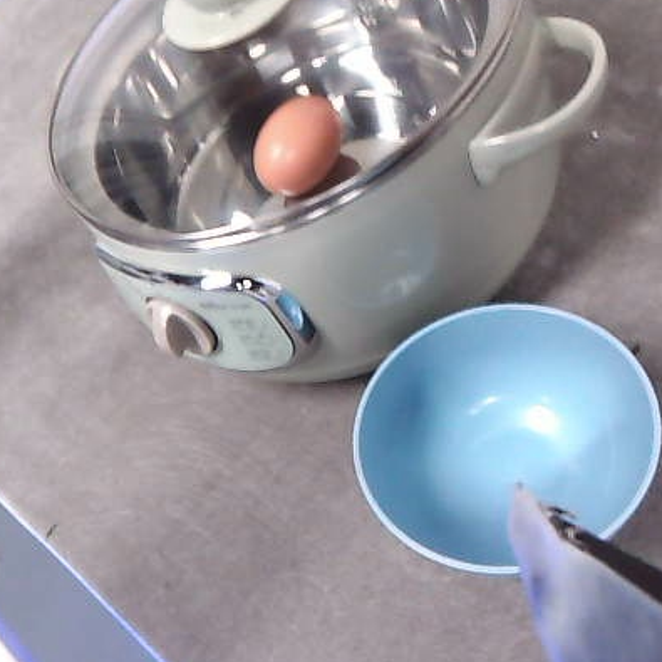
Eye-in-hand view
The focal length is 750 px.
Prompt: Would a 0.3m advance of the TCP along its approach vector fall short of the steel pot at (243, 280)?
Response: No

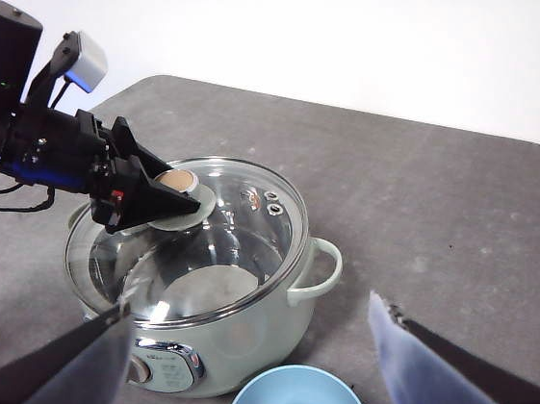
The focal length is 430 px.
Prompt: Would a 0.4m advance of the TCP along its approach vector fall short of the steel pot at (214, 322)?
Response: No

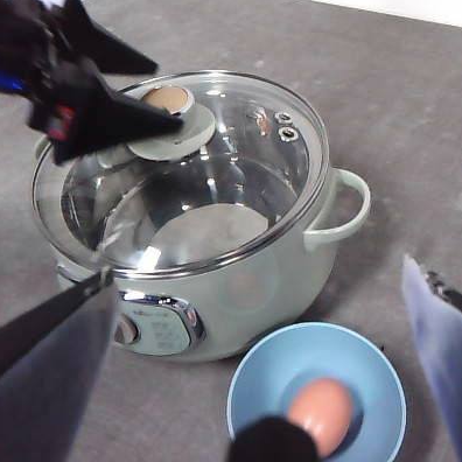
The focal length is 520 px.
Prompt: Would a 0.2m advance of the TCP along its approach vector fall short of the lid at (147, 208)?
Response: Yes

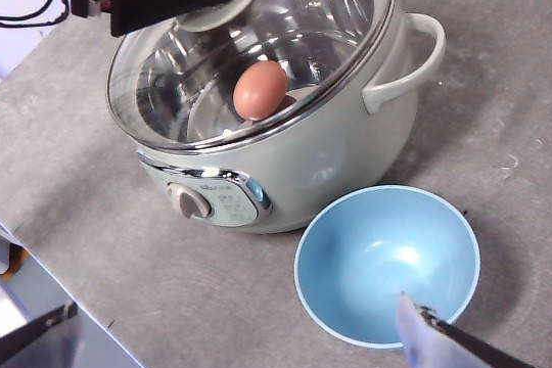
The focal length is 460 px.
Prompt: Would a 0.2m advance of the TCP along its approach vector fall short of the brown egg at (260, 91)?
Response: Yes

